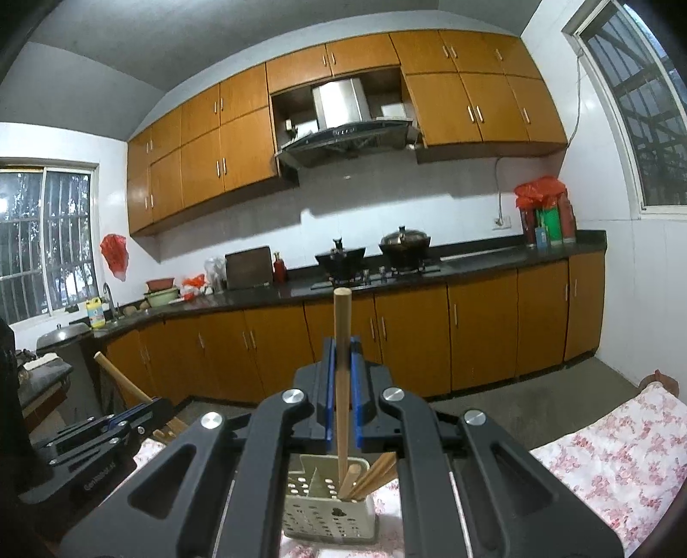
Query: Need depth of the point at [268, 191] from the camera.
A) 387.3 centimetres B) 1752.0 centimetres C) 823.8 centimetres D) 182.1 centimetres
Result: D
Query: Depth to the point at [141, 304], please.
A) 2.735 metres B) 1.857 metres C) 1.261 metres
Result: B
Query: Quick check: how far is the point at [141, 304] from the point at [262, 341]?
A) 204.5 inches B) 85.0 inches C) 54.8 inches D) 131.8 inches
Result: C
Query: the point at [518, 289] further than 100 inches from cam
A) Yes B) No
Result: B
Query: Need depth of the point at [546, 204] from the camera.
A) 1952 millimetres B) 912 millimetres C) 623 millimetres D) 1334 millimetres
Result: D
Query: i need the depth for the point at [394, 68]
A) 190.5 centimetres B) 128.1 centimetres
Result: B
